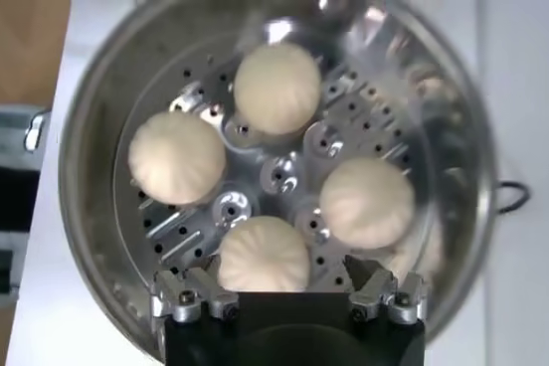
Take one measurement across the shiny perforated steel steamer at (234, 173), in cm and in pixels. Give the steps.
Physical size ≈ 29.1 cm
Edge pixels: (59, 186), (492, 155)
Size in the image = √((492 - 59)² + (186 - 155)²) = 434 px
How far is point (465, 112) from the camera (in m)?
0.234
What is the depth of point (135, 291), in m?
0.234
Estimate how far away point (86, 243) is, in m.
0.203
